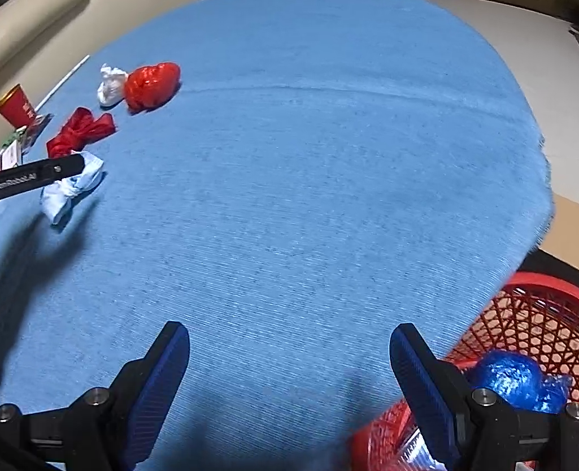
Prompt: Work out how far point [359, 247] is from the camera's viewpoint. No need to be exact.
Response: 22 cm

Prompt: Which sits in front relative to the camera, point [168, 92] or point [49, 351]?
Response: Point [49, 351]

Prompt: What's the distance from my viewpoint to point [94, 203]? No need to be exact.
Response: 31 cm

Prompt: What's the camera's distance to point [484, 346]? No need to be exact.
Response: 29 cm

Prompt: Please tell me the depth of point [460, 355] as seen from the camera. No need to be exact.
Response: 30 cm

Prompt: Depth reading at point [154, 287]? No need to be exact.
Response: 23 cm

